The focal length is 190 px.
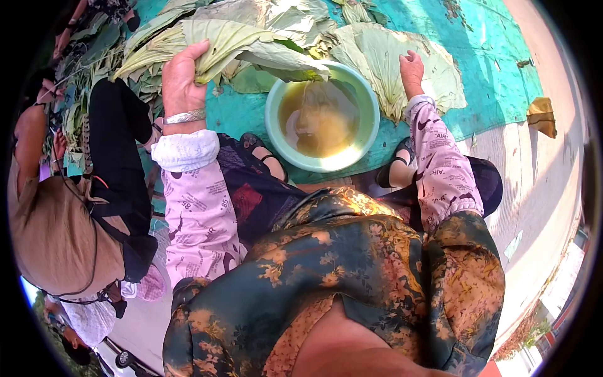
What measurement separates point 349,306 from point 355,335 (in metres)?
0.03

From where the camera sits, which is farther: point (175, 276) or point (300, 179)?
point (300, 179)

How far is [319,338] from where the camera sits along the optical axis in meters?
0.15

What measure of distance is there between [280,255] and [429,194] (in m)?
0.25

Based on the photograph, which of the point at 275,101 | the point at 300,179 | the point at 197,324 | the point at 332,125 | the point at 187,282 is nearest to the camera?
the point at 197,324

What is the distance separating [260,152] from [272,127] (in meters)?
0.09

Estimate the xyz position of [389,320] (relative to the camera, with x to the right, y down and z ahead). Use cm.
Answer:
(8.6, 13.2, 14.2)

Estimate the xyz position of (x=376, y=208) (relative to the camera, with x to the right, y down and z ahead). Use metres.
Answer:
(0.139, 0.040, 0.344)

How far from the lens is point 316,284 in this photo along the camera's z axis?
8.47 inches

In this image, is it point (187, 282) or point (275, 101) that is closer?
point (187, 282)

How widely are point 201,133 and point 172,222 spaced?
0.426 feet

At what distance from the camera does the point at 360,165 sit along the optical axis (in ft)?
2.15

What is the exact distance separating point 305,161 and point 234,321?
492 millimetres

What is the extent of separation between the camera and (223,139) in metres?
0.30

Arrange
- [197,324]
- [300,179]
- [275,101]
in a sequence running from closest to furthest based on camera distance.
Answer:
1. [197,324]
2. [275,101]
3. [300,179]

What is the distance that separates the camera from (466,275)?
0.11m

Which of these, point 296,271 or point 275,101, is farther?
point 275,101

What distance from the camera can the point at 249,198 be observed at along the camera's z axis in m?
0.33

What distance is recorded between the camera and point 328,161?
0.59m

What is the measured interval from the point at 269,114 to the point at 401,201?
0.44 meters

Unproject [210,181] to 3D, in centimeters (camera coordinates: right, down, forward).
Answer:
(-12.5, -0.8, 24.3)

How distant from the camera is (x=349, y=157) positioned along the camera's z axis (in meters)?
0.57

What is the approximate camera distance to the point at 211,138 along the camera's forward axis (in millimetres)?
222
